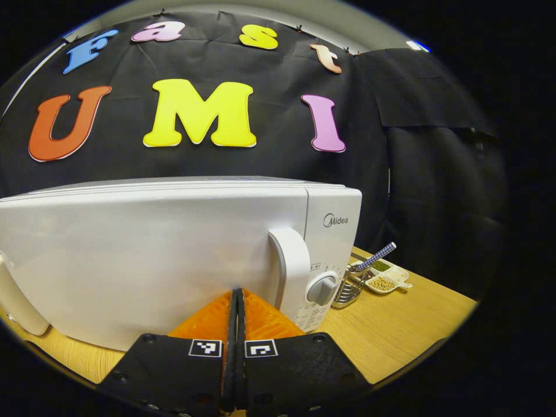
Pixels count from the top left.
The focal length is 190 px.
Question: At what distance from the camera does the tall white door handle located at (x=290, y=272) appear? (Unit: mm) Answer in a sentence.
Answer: The tall white door handle located at (x=290, y=272) lies at roughly 112 mm from the camera.

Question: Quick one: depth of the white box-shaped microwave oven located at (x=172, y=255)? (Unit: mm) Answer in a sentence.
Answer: From the viewpoint of this photo, the white box-shaped microwave oven located at (x=172, y=255) is 98 mm away.

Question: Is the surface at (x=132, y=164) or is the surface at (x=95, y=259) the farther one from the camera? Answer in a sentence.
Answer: As for the surface at (x=132, y=164) and the surface at (x=95, y=259), the farther away is the surface at (x=132, y=164).

